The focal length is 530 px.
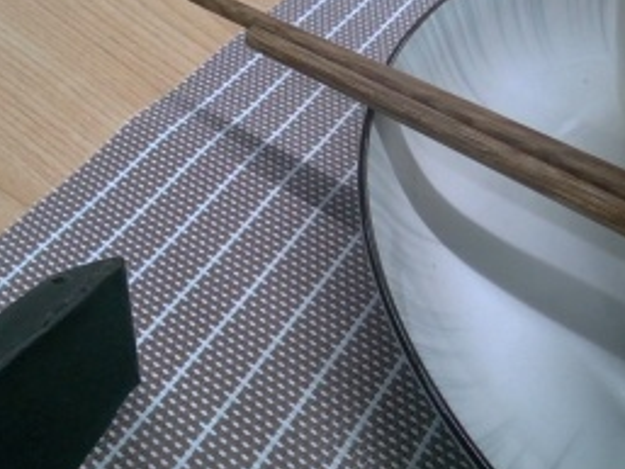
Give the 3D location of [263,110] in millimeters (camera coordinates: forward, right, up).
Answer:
(159, -14, 37)

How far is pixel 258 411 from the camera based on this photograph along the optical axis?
111 mm

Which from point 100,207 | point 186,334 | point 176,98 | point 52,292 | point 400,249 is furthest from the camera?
point 176,98

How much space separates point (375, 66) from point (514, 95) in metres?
0.051

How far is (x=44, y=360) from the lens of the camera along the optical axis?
0.067m

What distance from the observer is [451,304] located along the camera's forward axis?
0.106 m

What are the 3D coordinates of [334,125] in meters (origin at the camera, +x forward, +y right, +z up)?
(0.154, 0.007, 0.032)

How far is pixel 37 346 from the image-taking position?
0.215 feet

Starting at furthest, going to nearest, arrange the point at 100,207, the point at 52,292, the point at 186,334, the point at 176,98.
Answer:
the point at 176,98 > the point at 100,207 > the point at 186,334 > the point at 52,292

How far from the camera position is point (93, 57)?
177mm

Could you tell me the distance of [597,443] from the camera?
0.309ft

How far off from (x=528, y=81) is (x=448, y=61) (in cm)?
2.8

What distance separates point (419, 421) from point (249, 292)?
0.048 metres

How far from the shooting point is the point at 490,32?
14.0 cm

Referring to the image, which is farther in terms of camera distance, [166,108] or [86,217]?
[166,108]

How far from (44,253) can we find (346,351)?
0.261 feet

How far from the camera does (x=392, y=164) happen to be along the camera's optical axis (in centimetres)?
11.2

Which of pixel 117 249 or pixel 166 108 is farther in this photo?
pixel 166 108

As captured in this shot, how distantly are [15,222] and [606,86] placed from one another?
0.164 m

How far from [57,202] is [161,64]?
58 millimetres

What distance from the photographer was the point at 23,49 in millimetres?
181

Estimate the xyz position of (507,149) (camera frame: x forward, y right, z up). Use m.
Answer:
(0.100, 0.038, 0.016)
